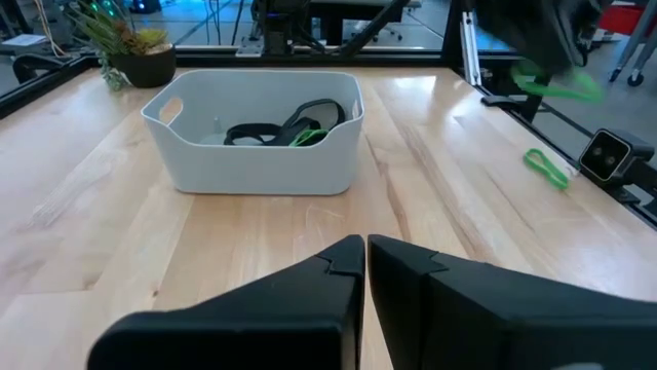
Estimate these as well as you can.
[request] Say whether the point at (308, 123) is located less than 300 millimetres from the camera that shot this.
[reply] No.
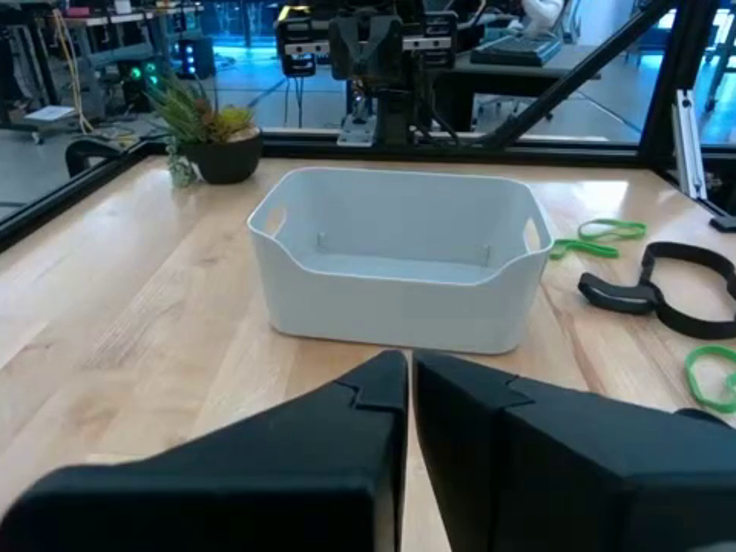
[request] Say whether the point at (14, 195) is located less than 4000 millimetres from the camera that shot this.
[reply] Yes.
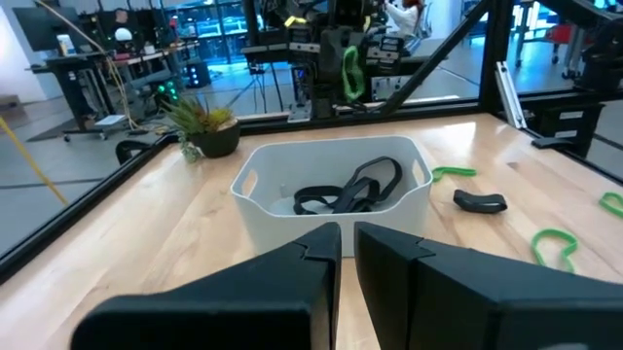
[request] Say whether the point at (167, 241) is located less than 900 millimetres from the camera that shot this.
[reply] Yes.
